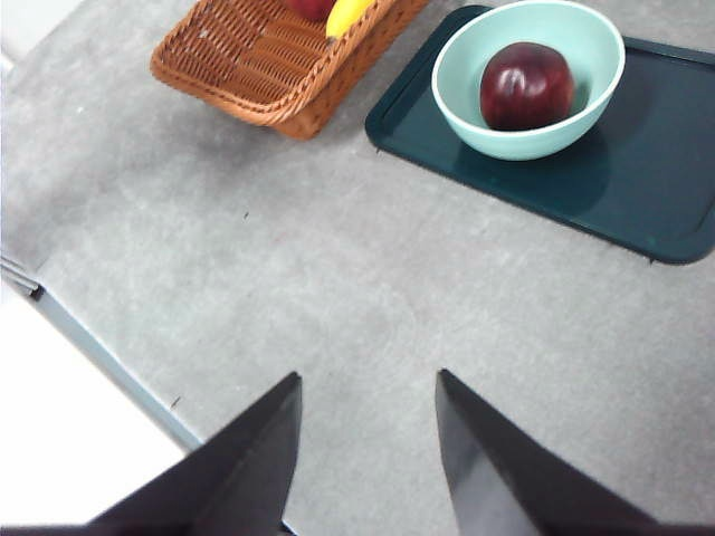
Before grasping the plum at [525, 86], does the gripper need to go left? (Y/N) N
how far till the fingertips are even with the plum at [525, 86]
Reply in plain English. The gripper's remaining advance to be level with the plum at [525, 86] is 23.9 centimeters.
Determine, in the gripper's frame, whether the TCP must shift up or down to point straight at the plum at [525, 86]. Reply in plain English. In the end effector's frame, pointing straight at the plum at [525, 86] requires the gripper to move up.
